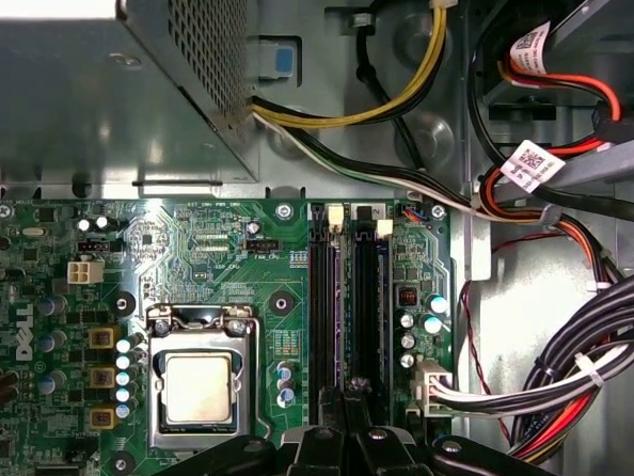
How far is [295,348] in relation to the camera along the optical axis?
199mm

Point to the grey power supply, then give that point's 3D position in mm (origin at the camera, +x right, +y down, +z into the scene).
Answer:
[84, 96], at (-50, -31, 91)

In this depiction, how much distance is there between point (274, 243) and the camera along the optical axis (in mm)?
199

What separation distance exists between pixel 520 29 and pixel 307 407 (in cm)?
17.8

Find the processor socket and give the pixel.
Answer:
(197, 387)

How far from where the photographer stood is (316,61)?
0.705ft

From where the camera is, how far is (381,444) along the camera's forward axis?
0.311 ft

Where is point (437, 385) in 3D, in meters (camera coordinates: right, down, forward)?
(0.050, 0.061, 0.175)

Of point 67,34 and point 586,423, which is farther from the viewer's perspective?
point 586,423

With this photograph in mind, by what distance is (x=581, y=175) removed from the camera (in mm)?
121

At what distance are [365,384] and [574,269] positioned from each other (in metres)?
0.13

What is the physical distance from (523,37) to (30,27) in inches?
5.93

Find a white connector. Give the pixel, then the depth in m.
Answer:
[426,387], 0.177 m

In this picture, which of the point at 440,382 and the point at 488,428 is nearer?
the point at 440,382

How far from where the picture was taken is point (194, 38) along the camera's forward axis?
9.8 centimetres

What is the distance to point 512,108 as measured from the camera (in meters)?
0.21

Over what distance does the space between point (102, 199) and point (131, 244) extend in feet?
0.09

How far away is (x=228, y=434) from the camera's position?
0.19m

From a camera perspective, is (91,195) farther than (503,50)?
Yes

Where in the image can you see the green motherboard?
(212,235)

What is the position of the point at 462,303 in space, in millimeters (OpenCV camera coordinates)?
(72, 33, 210)
